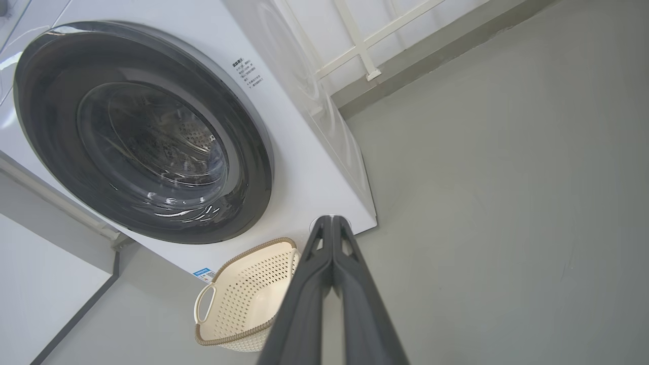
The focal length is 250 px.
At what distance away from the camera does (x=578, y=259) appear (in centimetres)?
35.7

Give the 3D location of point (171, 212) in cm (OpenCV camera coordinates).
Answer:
(-35.6, 7.1, 57.3)

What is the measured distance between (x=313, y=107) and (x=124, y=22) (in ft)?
1.105

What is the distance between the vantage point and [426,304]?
17.26 inches

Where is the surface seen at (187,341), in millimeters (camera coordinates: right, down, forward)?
(-413, 484, 736)

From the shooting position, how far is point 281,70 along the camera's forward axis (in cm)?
44.1

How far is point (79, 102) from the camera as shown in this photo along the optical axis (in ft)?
1.376

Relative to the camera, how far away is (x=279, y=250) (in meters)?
0.631

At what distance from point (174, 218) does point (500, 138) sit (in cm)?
81.1

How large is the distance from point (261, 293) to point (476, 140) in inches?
28.38

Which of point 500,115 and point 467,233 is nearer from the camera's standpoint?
point 467,233

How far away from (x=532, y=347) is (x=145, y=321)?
1205mm

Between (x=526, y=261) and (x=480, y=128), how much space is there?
408 mm

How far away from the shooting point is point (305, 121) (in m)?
0.447

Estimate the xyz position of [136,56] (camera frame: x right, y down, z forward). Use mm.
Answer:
(-274, -183, 350)

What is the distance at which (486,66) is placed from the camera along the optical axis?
2.908ft

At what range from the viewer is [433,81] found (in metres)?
1.038

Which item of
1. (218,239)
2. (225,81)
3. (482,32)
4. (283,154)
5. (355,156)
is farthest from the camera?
(482,32)

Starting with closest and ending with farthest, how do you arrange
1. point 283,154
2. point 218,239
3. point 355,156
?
point 283,154 < point 218,239 < point 355,156

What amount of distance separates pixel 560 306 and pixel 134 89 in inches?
29.51

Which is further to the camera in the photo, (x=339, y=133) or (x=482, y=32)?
(x=482, y=32)

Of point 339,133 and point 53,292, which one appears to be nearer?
point 339,133

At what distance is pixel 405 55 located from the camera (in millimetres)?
1166
